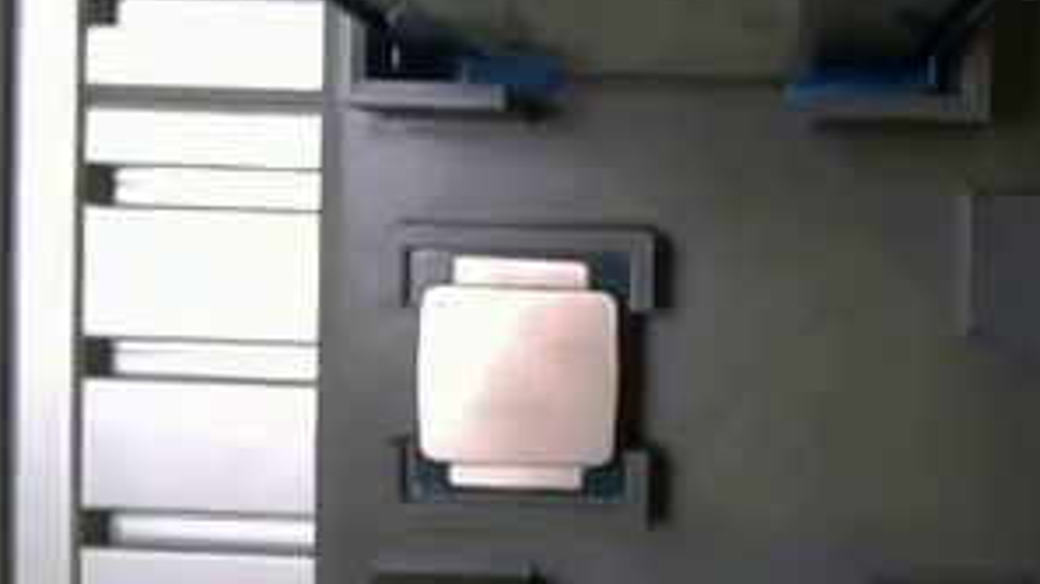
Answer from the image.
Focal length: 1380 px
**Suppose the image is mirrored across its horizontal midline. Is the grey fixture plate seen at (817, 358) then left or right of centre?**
right

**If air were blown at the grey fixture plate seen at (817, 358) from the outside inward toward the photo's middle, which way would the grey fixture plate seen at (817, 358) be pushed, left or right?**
left

